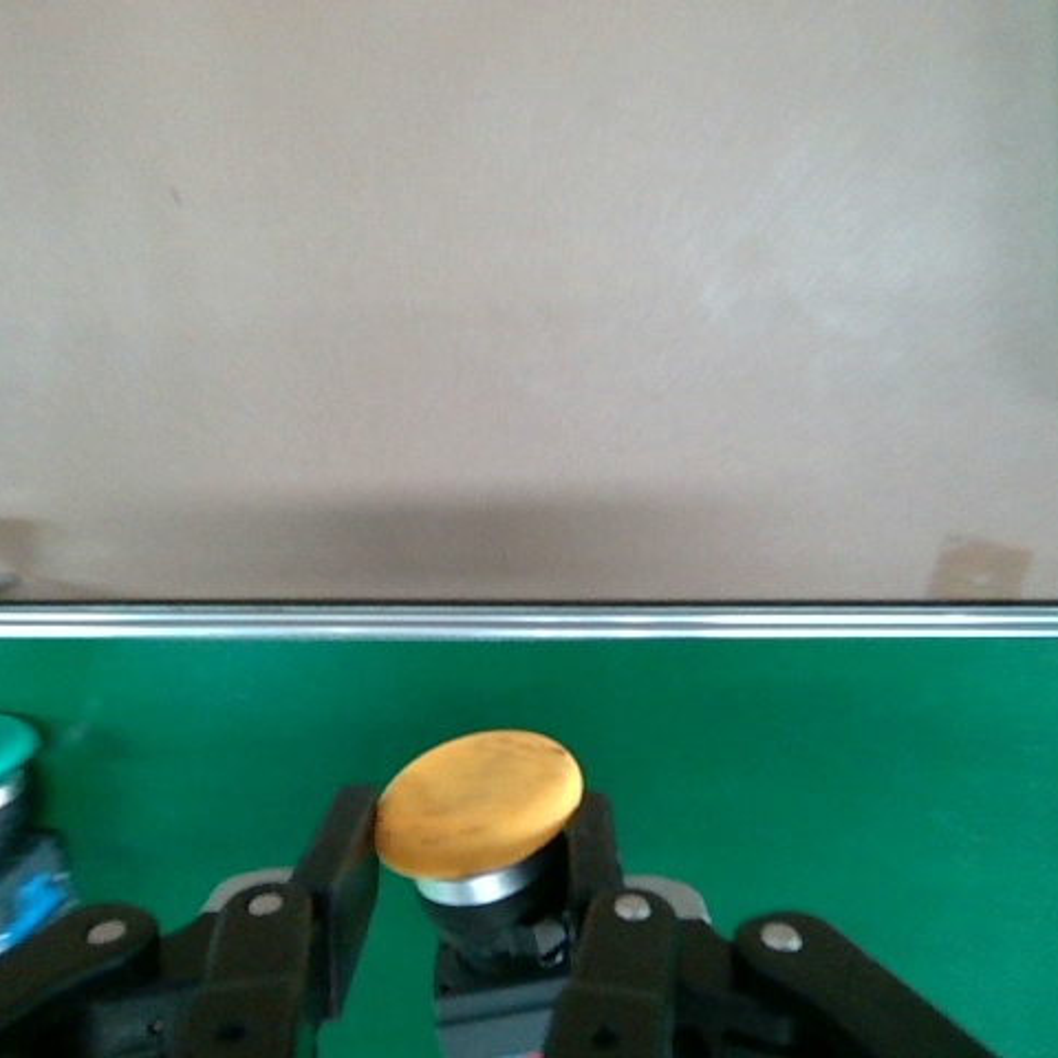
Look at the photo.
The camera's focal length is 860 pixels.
**Question:** I need the width of the orange-yellow button. Report lengths in centimeters. Roughly is fine. Return JSON.
**Answer:** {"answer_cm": 4}

**Question:** How far away does the orange-yellow button sit from the point where this was shot (centimeters)? Roughly is fine. Return JSON.
**Answer:** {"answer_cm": 14}

